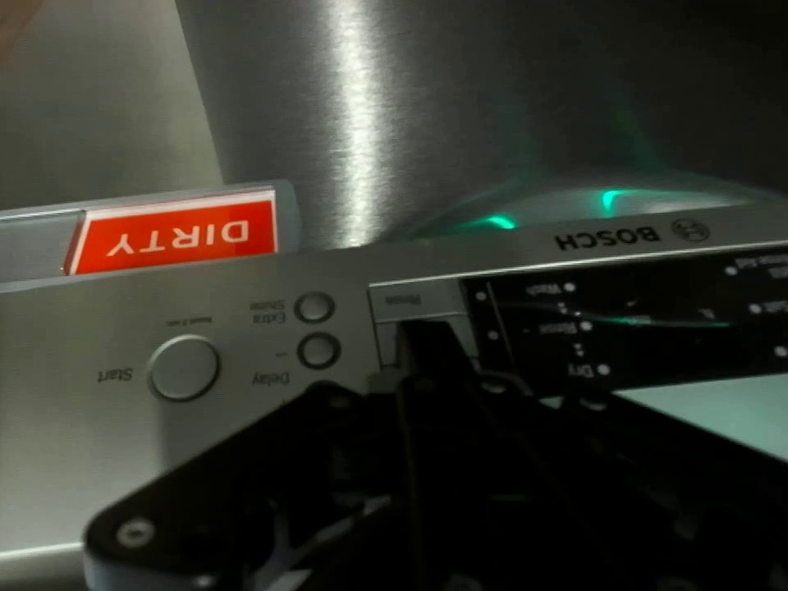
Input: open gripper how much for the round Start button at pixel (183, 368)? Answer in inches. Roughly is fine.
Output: 1 in.
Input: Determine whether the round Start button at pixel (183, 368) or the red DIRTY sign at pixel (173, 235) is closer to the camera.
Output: The round Start button.
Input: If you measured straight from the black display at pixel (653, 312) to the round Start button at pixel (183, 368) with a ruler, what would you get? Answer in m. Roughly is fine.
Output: 0.15 m.
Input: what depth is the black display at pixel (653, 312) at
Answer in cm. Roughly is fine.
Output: 19 cm.
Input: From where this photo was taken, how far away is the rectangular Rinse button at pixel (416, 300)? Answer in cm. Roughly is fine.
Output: 19 cm.
